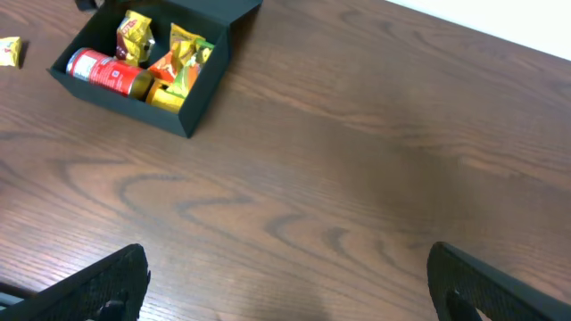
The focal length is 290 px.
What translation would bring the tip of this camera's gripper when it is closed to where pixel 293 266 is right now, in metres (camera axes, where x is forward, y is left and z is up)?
(0.331, -0.015, -0.123)

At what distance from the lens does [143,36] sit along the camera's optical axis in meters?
0.493

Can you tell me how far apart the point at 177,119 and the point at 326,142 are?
24.7 centimetres

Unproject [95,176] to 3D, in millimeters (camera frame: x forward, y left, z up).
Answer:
(433, 282, -27)

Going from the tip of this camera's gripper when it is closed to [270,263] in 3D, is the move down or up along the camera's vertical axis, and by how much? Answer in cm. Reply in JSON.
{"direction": "down", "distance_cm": 11.8}

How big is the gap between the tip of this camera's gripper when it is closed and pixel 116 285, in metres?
0.049

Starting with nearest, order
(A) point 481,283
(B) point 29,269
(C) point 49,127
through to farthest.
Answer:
(A) point 481,283 → (B) point 29,269 → (C) point 49,127

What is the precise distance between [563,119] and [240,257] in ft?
2.303

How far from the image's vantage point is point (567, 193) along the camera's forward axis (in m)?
0.532

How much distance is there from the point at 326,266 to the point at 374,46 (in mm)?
443

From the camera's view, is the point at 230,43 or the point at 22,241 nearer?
the point at 22,241

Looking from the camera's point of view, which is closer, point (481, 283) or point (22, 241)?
point (481, 283)

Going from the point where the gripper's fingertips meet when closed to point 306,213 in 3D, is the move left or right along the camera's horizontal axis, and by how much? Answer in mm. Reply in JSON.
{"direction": "right", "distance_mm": 37}

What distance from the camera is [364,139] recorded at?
51.6 cm

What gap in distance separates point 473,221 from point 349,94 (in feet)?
1.009

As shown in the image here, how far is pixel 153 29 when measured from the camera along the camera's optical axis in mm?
523

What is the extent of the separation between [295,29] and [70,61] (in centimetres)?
39.6

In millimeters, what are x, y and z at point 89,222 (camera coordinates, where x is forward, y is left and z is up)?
(411, 277, -91)

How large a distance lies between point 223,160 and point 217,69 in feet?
0.500

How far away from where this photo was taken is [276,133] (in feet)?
1.634

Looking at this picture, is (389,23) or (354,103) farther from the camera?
(389,23)

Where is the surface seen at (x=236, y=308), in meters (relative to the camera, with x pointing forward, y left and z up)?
(0.398, 0.063, -0.206)

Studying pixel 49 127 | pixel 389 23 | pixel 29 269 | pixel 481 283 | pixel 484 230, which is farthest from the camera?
pixel 389 23

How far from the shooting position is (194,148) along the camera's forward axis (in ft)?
1.541

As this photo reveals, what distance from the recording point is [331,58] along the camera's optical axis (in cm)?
57.1

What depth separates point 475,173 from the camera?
522mm

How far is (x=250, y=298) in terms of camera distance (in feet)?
1.324
